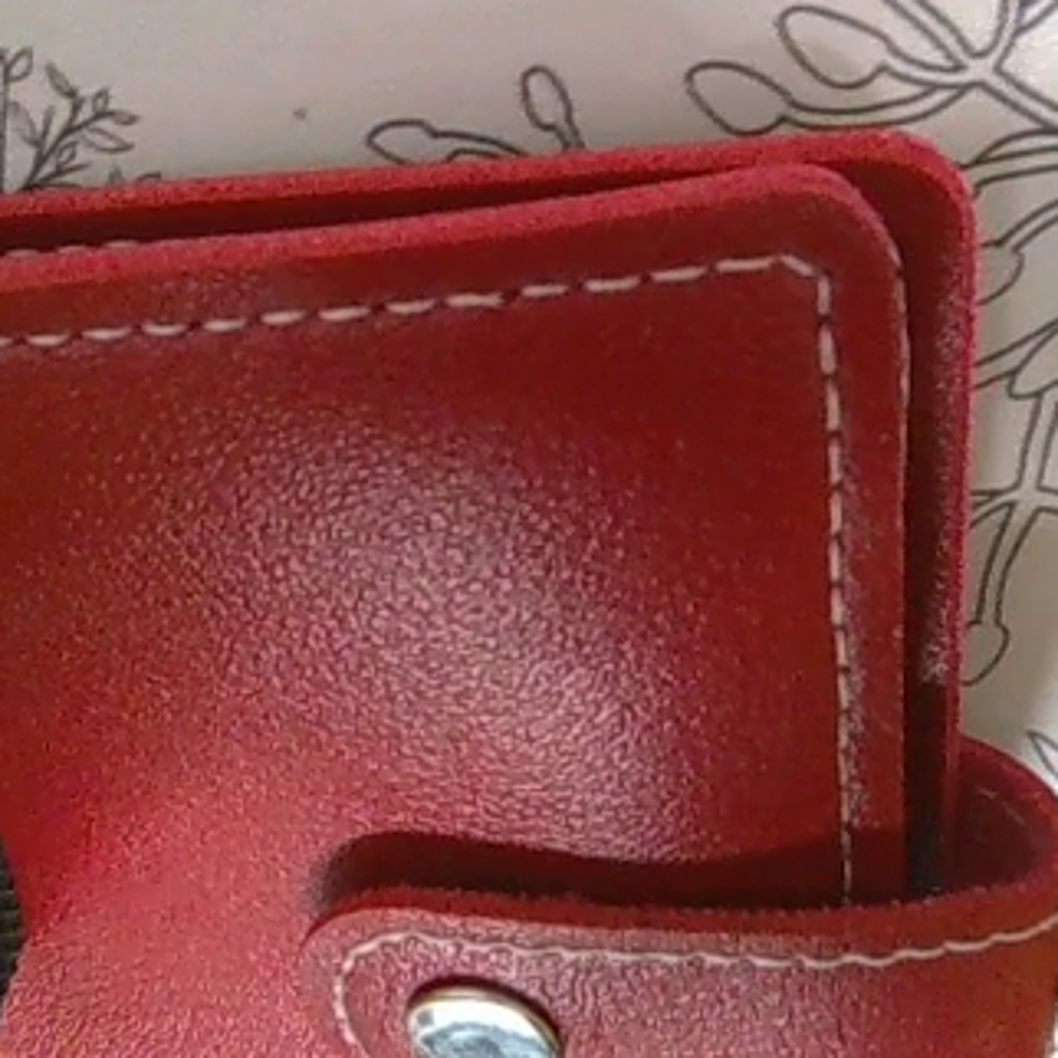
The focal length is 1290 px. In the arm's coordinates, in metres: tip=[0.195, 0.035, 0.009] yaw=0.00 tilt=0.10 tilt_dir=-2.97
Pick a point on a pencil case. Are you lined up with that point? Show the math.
Pencil case: at (287, 573)
Going straight down, the gripper lands at: (541, 862)
Offset right in the image: about -0.013 m
Offset up in the image: about 0.032 m
Image right, in the arm's axes = (cos(yaw), sin(yaw)) = (cos(0.00), sin(0.00)) = (1.000, 0.000)
Image up, in the arm's axes = (-sin(yaw), cos(yaw)) = (0.000, 1.000)
Move = offset right * image right + offset up * image up = -0.013 * (1.000, 0.000) + 0.032 * (0.000, 1.000) = (-0.013, 0.032) m
Target = tip + move = (0.195, 0.035) + (-0.013, 0.032) = (0.182, 0.067) m
Length of the move = sqrt((-0.013)^2 + 0.032^2) = 0.035 m
Lined up (within 0.02 m)? 0.035 >= 0.02, so no
